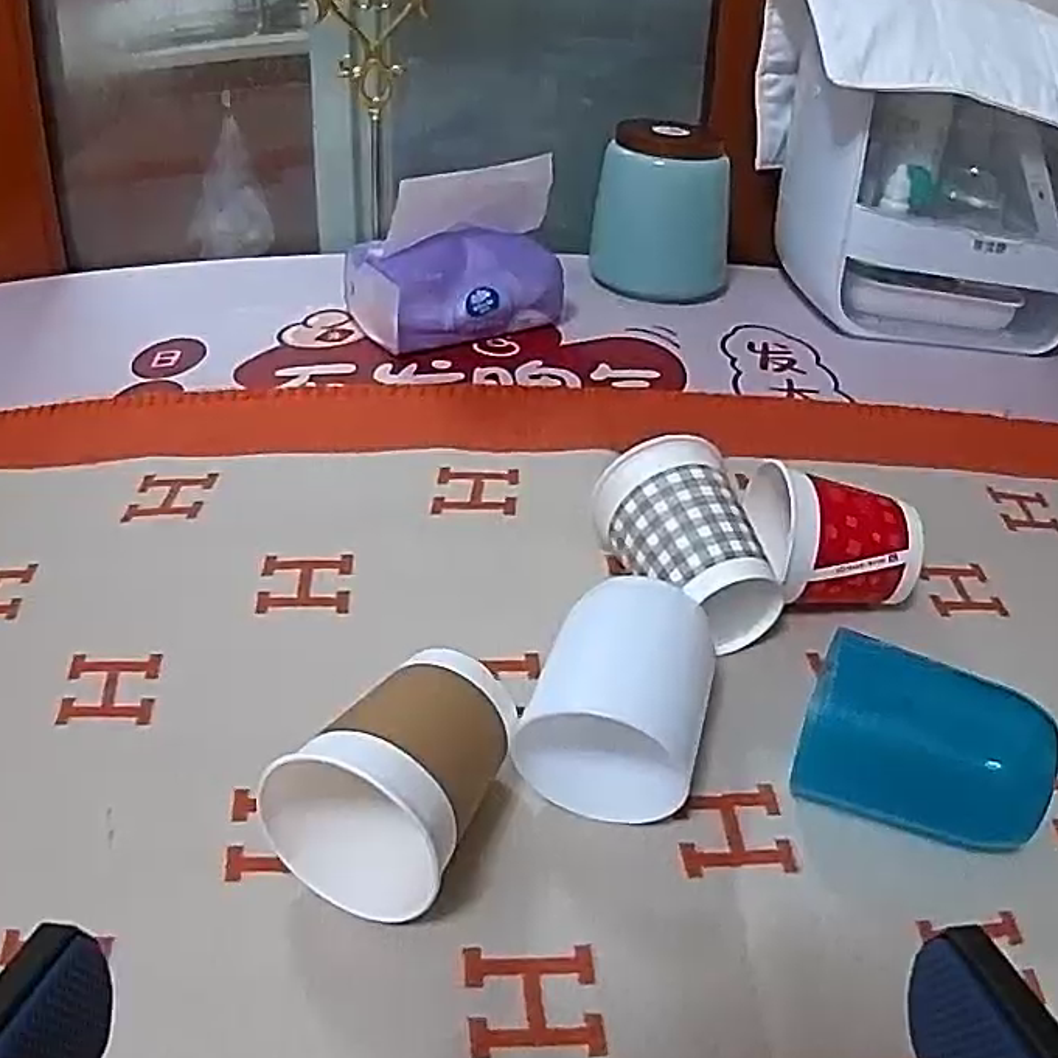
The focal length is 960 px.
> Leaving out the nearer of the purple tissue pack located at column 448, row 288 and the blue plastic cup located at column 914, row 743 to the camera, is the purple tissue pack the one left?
Yes.
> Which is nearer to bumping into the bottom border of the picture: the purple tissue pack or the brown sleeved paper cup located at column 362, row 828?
The brown sleeved paper cup.
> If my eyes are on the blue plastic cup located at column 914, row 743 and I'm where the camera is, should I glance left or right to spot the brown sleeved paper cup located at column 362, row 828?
Left.
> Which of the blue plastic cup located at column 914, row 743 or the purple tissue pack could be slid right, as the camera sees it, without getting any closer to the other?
The blue plastic cup.
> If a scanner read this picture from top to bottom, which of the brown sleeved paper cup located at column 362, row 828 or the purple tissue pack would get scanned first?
The purple tissue pack.
